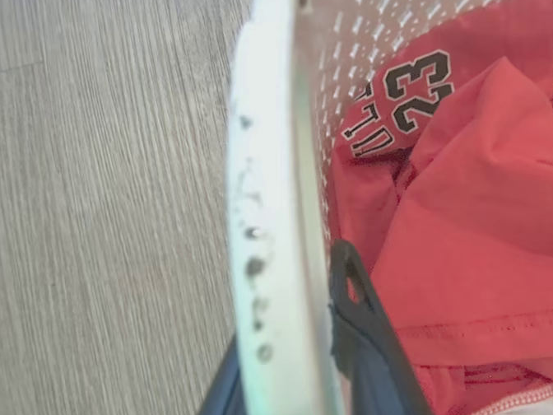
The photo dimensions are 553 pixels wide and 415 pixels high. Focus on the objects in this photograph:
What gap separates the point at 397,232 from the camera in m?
0.15

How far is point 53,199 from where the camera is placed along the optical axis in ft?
0.80

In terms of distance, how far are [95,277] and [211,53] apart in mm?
146

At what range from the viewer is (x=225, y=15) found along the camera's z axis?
0.827ft

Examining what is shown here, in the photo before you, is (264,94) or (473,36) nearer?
(264,94)

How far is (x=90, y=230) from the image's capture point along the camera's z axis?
238mm

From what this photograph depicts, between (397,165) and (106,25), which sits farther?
(106,25)

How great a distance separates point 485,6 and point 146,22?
0.20 meters

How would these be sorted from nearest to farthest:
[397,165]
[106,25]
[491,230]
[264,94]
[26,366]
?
[264,94] < [491,230] < [397,165] < [26,366] < [106,25]

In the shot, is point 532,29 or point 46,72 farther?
point 46,72

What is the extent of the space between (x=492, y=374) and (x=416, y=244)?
0.07 metres

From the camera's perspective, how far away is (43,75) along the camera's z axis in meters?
0.26

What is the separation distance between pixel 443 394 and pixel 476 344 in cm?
2.5

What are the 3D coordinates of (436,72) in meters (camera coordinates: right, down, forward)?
(0.068, -0.058, 0.163)

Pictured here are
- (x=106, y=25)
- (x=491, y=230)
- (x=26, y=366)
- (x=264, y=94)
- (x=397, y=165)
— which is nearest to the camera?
(x=264, y=94)

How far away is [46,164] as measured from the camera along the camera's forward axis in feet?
0.81

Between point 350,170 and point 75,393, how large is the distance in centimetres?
18.8

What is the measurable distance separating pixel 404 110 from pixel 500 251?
71 mm

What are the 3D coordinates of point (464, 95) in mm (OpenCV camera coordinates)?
(72, -43, 146)

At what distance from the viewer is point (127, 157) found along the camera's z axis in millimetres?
243

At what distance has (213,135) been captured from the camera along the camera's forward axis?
9.51 inches

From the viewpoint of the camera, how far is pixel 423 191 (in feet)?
0.48

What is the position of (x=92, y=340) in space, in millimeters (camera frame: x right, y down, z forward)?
(-99, 72, 230)
